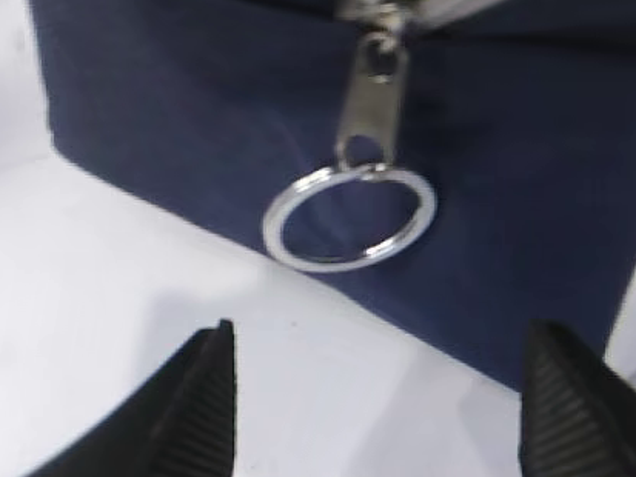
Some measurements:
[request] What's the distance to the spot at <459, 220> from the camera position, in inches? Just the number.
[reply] 6
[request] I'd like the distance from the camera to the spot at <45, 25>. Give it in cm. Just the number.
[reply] 12
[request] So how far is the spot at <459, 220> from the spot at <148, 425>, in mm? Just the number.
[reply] 72
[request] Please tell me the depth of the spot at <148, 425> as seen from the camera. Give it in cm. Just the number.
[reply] 9
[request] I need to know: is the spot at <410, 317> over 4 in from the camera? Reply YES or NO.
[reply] YES.
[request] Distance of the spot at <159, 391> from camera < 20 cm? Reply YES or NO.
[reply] YES.
